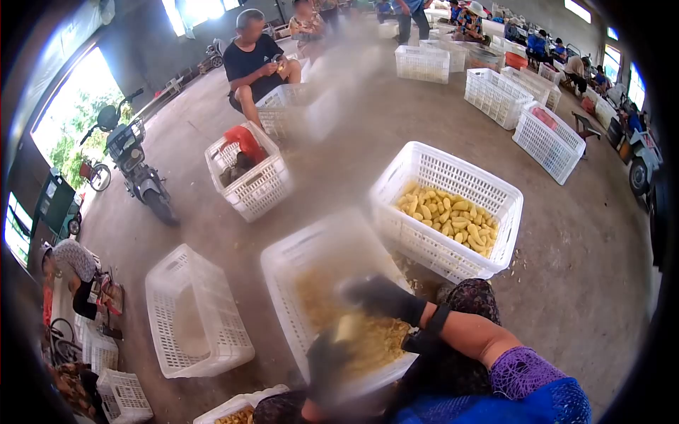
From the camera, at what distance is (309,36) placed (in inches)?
68.11

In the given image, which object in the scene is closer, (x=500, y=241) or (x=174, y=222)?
(x=500, y=241)

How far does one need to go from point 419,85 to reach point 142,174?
2.25 metres

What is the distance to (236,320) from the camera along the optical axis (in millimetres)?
796

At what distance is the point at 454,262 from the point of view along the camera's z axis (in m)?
0.66

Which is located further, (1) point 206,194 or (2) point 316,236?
(1) point 206,194

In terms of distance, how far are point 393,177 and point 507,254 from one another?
0.52 m

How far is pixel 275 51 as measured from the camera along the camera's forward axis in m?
1.16

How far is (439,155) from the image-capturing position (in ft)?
2.53

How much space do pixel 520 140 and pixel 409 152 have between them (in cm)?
91.1

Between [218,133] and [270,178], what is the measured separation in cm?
134.7

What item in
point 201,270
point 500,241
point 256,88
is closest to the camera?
point 500,241

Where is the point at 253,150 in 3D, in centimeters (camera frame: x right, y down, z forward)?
(-50.1, -39.8, 121.5)

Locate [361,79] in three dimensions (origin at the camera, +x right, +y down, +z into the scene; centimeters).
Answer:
(22.7, -122.2, 165.1)

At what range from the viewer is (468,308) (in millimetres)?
328

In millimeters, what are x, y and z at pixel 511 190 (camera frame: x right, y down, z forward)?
(643, -94, 601)

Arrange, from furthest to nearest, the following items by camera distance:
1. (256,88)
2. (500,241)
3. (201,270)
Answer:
(256,88), (201,270), (500,241)

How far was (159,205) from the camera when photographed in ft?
3.63

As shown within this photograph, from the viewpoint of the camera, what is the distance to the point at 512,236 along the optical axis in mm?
526

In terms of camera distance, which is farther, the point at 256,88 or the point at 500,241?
the point at 256,88

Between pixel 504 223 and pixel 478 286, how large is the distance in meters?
0.53

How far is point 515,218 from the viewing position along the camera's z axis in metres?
0.55

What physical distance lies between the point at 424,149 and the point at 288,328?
803 millimetres
